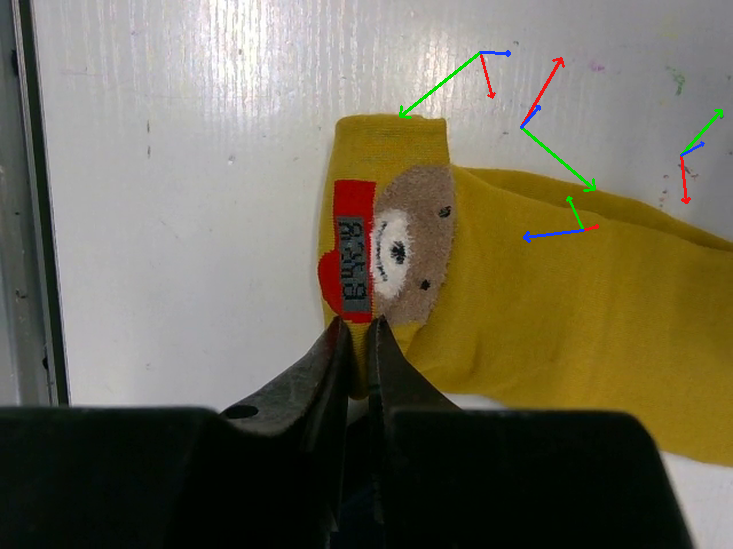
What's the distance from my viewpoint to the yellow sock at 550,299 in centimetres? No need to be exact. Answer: It's 16 centimetres away.
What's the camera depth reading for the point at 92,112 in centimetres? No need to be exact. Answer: Close to 15 centimetres.
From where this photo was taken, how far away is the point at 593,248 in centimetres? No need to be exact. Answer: I'd say 16 centimetres.
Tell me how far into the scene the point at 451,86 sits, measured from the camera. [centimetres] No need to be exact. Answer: It's 15 centimetres away.
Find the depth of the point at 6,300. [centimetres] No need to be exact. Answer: It's about 15 centimetres away.
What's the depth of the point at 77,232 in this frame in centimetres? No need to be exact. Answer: The camera is 15 centimetres from the point at 77,232.
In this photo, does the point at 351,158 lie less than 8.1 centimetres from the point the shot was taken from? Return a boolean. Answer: False
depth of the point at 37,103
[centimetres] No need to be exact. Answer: Close to 14 centimetres.
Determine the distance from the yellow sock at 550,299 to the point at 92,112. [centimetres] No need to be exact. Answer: ~17 centimetres
